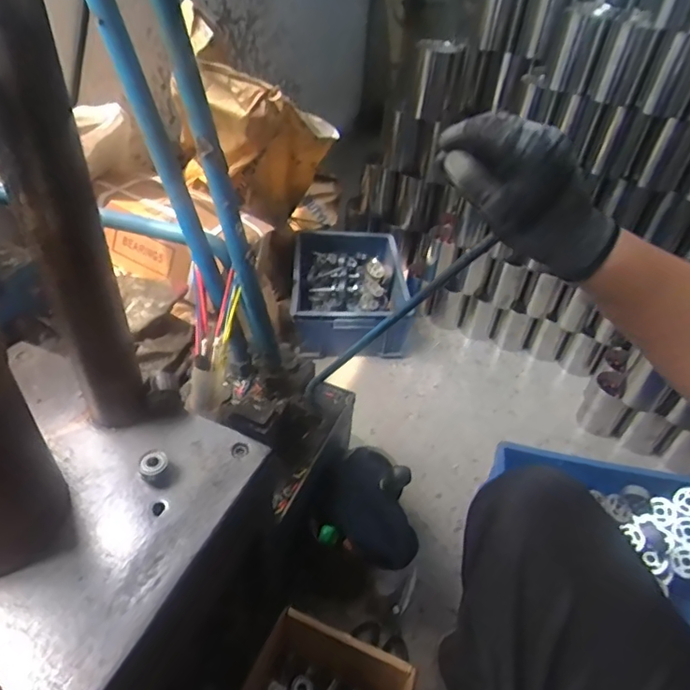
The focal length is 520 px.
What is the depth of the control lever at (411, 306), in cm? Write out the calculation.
Endpoints: (305, 392), (495, 236)
Physical size: about 28.4 cm
Size in pixels = sqrt((495 - 305)^2 + (392 - 236)^2) = 246 px
Distance = focal length * physical size / size in pixels = 520 * 28.4 / 246 = 60.0 cm
